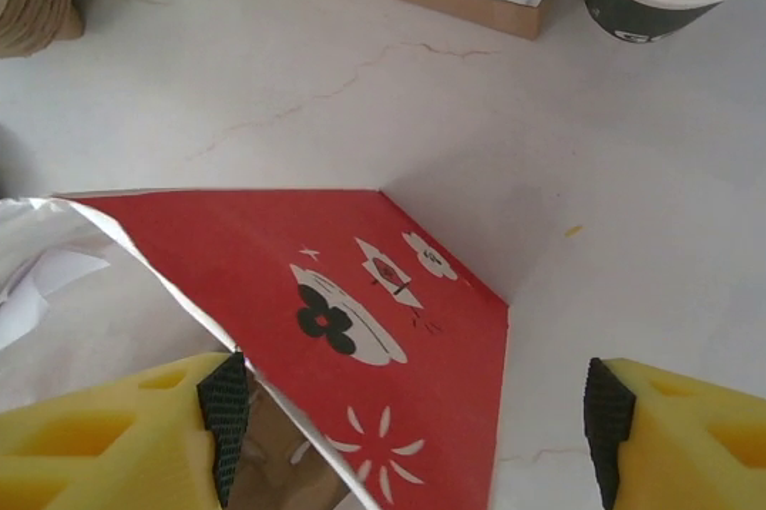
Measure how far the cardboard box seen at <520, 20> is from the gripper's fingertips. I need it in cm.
25.9cm, roughly.
